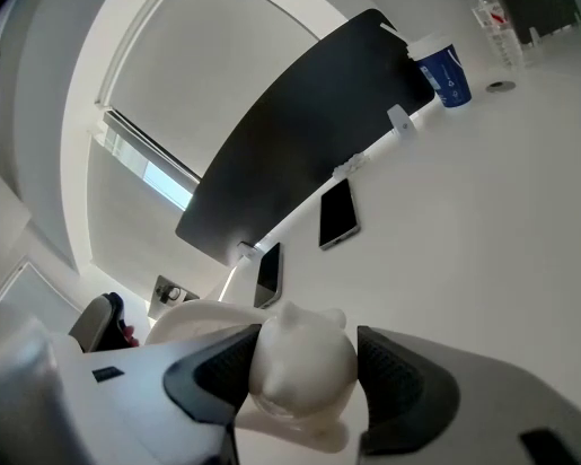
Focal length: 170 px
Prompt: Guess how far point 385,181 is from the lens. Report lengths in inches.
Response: Point 385,181 sits about 9.9 in away.

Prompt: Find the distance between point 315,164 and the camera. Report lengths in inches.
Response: About 14.7 in from the camera.

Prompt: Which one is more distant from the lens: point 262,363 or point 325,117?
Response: Point 325,117.

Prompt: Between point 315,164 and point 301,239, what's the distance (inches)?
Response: About 7.0 in, straight-line.

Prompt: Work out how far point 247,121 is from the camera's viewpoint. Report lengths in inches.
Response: It's roughly 12.8 in from the lens.

